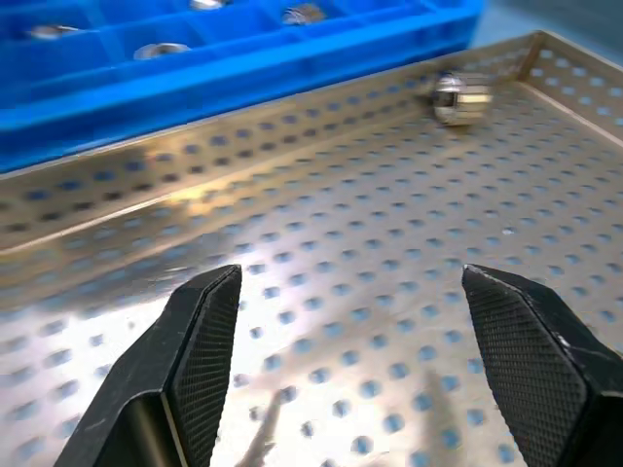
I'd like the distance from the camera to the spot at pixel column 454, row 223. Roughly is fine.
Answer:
22 centimetres.
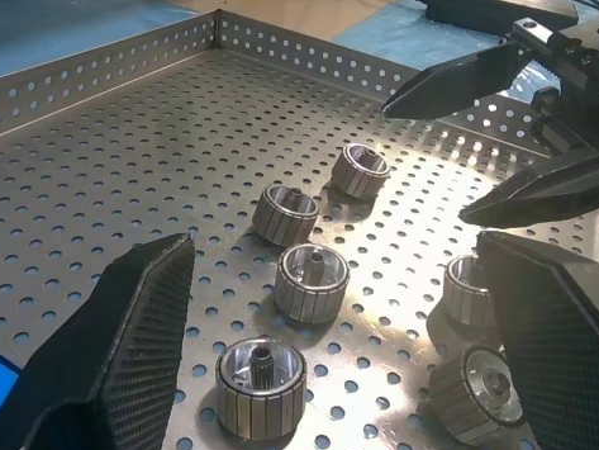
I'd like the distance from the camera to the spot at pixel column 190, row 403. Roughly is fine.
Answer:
20 centimetres.
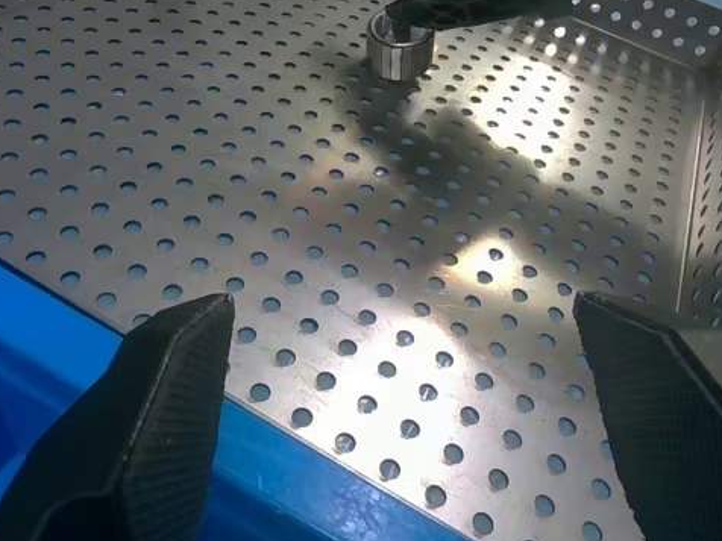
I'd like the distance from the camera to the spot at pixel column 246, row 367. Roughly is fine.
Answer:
19 centimetres.
